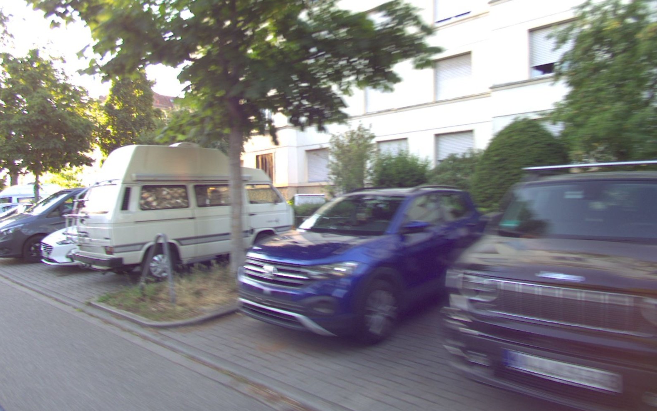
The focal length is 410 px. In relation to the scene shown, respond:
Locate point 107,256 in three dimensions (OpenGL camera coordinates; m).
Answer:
(-3.73, -0.82, -6.86)

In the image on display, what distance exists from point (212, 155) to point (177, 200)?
1.26 m

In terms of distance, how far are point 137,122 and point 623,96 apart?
1038 inches

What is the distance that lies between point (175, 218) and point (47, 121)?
994cm

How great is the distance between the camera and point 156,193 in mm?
7488

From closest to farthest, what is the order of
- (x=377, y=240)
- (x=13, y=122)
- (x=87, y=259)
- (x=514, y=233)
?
(x=514, y=233) → (x=377, y=240) → (x=87, y=259) → (x=13, y=122)

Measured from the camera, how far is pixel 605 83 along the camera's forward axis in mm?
9385

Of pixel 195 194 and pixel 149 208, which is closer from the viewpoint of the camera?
pixel 149 208

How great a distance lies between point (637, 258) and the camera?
2.58 meters

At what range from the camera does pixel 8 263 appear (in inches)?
403

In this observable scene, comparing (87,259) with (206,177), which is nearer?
(87,259)

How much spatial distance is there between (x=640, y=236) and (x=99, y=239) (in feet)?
23.7

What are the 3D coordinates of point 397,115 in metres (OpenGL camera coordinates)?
(2.99, 3.85, -18.23)

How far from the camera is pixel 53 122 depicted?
14036mm

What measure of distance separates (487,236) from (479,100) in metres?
13.9

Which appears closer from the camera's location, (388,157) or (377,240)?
(377,240)

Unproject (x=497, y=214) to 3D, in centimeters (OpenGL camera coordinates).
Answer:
(167, -9, -419)

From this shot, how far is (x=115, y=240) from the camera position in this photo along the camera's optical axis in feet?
22.0

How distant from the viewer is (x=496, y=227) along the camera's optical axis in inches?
164

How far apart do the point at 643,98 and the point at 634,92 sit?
226 mm

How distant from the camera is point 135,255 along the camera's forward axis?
22.8ft

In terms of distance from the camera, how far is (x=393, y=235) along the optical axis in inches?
178

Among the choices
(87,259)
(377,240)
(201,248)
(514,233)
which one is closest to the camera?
(514,233)
